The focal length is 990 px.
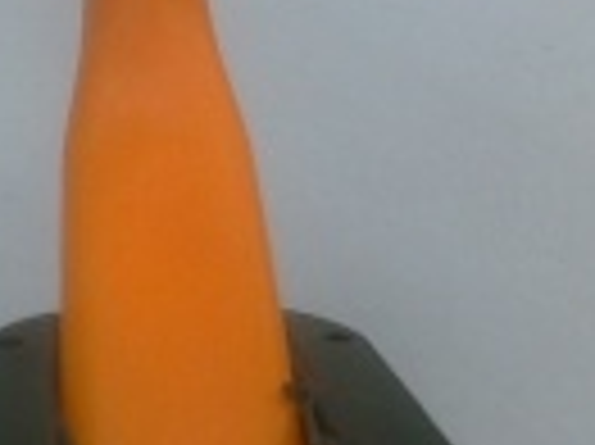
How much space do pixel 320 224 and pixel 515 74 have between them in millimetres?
76

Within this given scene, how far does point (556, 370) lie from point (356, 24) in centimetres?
10.0

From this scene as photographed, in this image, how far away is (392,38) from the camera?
25.2 centimetres

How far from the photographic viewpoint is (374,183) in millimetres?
216

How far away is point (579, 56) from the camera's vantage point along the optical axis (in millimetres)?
265

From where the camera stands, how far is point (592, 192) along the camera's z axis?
0.233 metres

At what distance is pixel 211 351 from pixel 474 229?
0.416 ft

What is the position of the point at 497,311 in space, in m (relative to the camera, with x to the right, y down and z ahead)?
(0.037, 0.018, 0.201)

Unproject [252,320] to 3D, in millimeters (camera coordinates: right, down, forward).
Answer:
(-5, 10, 103)

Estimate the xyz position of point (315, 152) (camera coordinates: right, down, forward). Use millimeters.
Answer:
(3, -15, 218)

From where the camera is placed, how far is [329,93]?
0.762 ft

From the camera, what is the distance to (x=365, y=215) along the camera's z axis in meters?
0.210

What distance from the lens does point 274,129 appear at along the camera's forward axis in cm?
22.0

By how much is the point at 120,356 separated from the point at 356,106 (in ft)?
0.471

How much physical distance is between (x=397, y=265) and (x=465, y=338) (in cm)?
1.9

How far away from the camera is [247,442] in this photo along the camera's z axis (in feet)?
0.294

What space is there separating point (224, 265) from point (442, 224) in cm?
11.0

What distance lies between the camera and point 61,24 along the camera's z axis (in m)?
0.225
